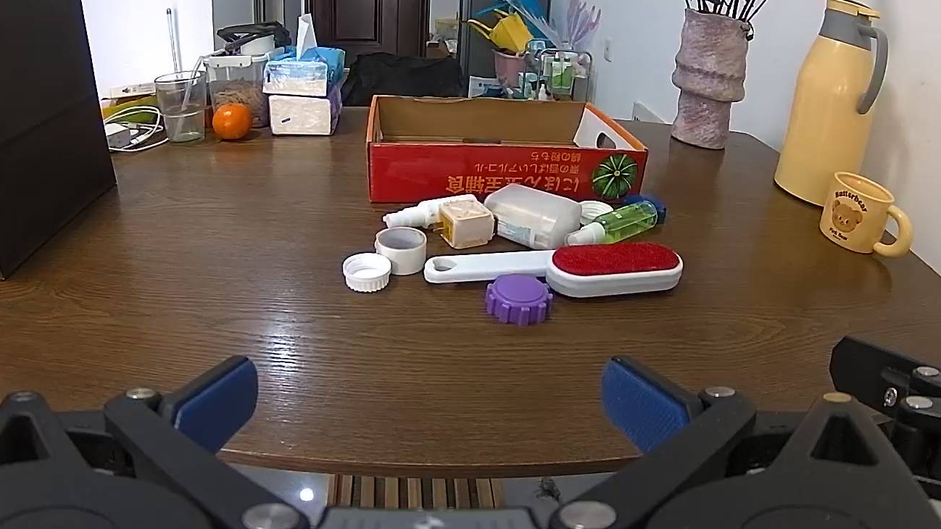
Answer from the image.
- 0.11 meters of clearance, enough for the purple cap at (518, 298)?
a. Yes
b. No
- a
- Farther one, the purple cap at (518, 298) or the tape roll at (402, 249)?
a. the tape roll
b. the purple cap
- a
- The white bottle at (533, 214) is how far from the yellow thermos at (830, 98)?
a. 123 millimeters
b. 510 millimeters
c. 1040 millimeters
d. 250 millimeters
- b
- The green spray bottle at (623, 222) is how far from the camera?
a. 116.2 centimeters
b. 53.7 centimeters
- b
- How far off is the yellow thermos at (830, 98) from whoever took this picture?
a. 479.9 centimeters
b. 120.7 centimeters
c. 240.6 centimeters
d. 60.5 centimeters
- d
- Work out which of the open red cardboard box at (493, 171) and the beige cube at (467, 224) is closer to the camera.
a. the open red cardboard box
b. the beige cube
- b
